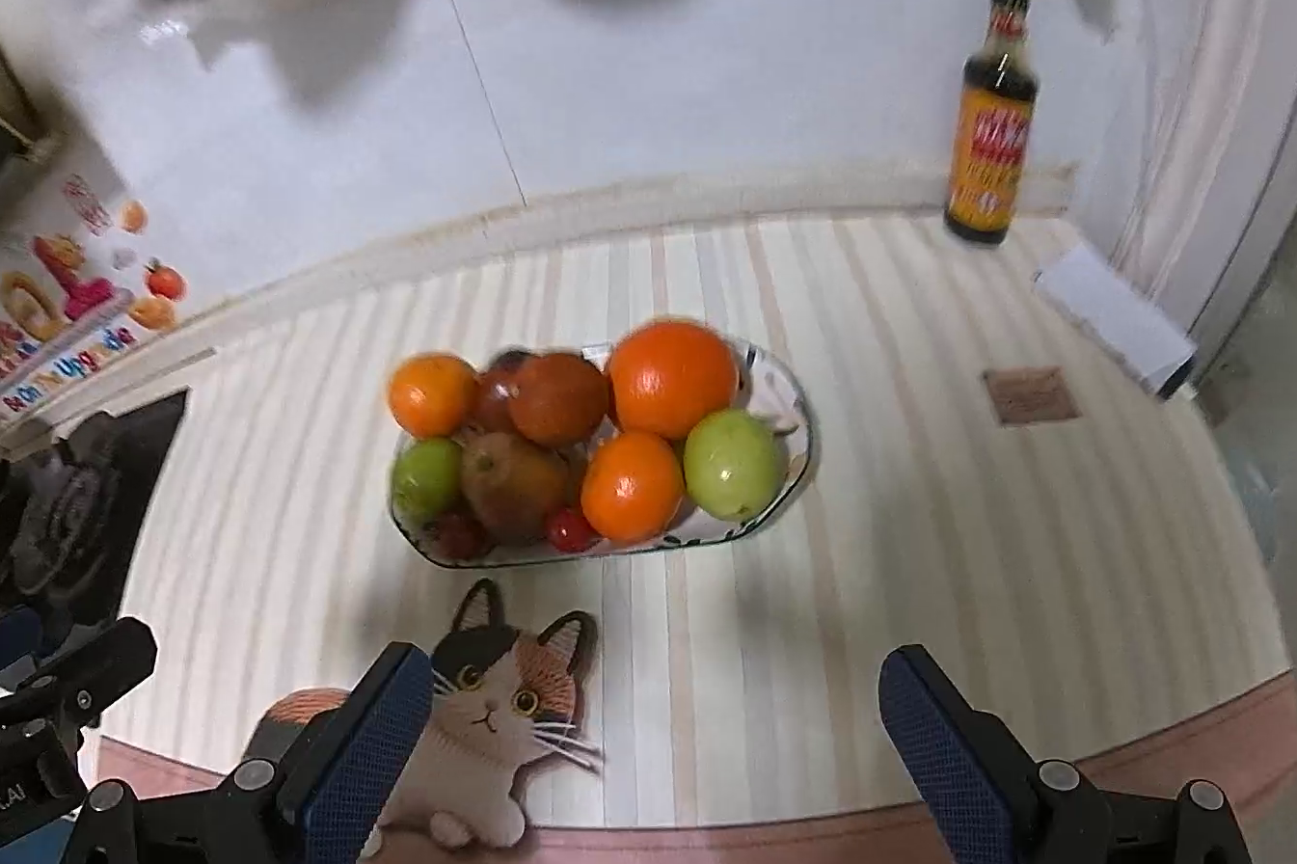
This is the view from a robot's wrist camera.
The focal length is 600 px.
A box must be placed so both the smaller red fruit @ <569, 532> and the sauce bottle @ <997, 76> are to its right in the image. Which one should it sit just beside, the smaller red fruit @ <569, 532> or the sauce bottle @ <997, 76>? The smaller red fruit.
If a vertical line is drawn on the image halfway between the smaller red fruit @ <569, 532> and the sauce bottle @ <997, 76>, is the sauce bottle @ <997, 76> to its right or left? Right.
